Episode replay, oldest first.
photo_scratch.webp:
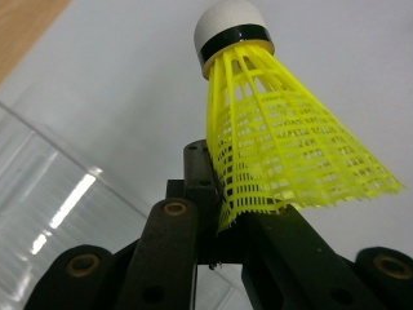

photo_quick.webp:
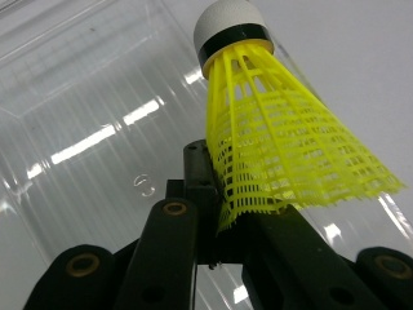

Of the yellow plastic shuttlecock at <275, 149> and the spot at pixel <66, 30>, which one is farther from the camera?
spot at pixel <66, 30>
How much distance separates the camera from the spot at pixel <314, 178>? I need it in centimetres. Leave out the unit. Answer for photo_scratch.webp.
7.3
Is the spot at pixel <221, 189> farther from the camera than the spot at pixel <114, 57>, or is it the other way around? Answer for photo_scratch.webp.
spot at pixel <114, 57>
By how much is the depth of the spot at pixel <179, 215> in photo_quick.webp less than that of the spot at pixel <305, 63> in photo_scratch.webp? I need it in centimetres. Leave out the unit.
21.8
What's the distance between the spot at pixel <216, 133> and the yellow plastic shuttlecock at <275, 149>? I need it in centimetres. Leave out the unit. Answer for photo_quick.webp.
2.0
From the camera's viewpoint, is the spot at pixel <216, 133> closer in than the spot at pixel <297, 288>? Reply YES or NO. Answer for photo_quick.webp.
NO
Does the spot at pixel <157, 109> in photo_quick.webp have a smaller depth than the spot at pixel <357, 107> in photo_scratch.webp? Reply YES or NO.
YES
